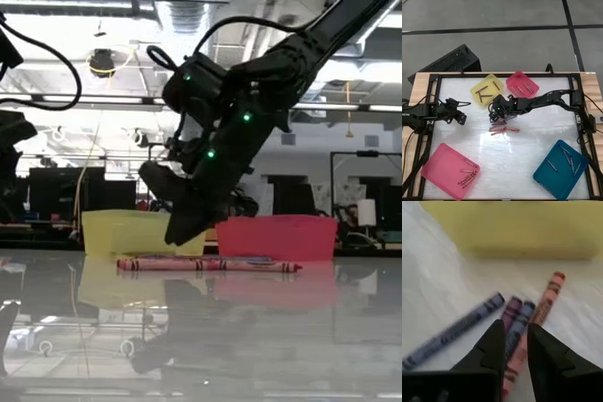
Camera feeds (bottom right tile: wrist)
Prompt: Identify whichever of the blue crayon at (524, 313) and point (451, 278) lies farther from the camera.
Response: Point (451, 278) is further away.

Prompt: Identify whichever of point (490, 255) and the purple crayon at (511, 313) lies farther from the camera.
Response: Point (490, 255) is further away.

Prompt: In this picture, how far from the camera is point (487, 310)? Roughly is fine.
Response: The camera is 17 centimetres from point (487, 310).

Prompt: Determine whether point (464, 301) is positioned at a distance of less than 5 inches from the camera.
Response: no

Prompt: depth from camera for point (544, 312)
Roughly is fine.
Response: Close to 16 centimetres.

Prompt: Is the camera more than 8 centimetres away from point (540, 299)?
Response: yes

